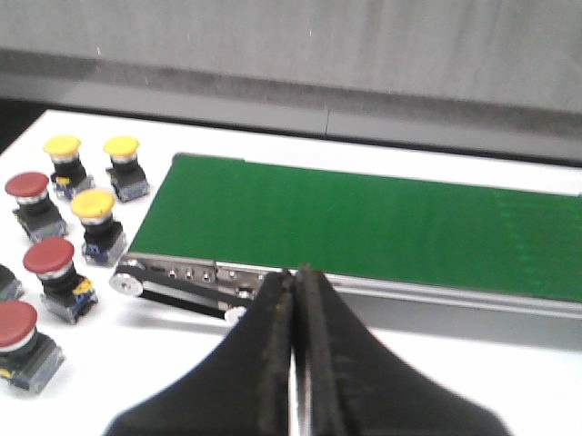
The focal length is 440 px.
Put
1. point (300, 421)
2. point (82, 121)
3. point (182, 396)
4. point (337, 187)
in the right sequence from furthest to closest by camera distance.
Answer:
point (82, 121), point (337, 187), point (300, 421), point (182, 396)

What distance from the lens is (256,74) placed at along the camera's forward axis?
601 millimetres

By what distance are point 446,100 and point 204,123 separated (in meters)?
0.344

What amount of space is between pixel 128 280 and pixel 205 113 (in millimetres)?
349

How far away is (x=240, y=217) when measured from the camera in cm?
42.2

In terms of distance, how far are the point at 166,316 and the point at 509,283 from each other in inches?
12.03

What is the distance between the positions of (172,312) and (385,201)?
0.769 ft

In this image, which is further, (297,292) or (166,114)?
(166,114)

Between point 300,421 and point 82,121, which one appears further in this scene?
point 82,121

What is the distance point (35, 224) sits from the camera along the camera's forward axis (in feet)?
1.473

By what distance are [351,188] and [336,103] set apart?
0.630 feet

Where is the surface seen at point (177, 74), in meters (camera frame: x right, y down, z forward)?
(-0.156, -0.168, 0.613)

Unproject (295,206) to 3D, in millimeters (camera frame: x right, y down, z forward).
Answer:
(3, 9, 440)

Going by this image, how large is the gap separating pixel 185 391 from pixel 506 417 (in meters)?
0.388

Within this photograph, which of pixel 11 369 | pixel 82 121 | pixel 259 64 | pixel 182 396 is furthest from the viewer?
pixel 82 121

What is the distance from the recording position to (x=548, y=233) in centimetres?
43.4

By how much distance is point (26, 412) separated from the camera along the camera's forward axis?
34.4cm

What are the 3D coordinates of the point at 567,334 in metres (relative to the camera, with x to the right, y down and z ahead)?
(0.265, 0.132, 0.431)

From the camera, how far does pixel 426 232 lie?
1.394 feet

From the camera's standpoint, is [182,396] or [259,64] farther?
[259,64]

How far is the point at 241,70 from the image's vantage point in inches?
23.57

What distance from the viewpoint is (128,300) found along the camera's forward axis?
1.398 ft

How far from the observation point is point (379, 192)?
1.529ft
